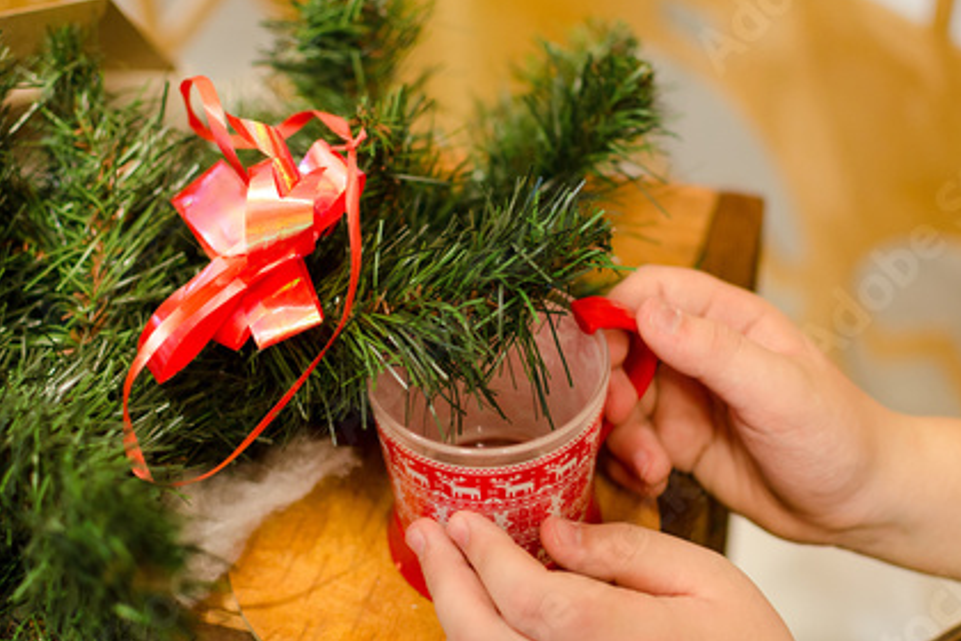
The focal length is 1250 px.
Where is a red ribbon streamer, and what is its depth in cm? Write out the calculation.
Location: (250, 250)
Edges: (149, 479), (305, 113)
Apparent span = √((305 − 149)² + (479 − 113)²) = 398 px
Actual span ≈ 13.8 cm
Distance from the camera = focal length × actual span / apparent span = 1250 × 13.8 / 398 = 43.3 cm
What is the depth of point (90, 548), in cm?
34.3
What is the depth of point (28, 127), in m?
0.50
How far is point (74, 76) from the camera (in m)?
0.51
